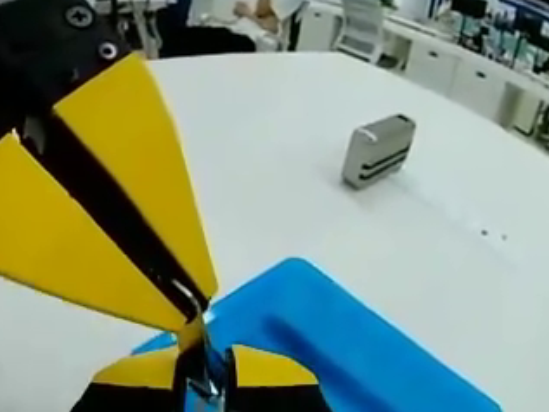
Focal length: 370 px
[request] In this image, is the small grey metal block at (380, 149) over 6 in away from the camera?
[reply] yes
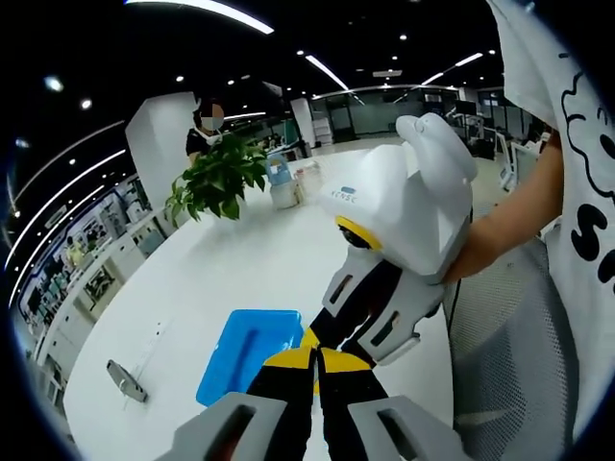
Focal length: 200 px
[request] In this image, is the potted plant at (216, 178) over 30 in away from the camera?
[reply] no
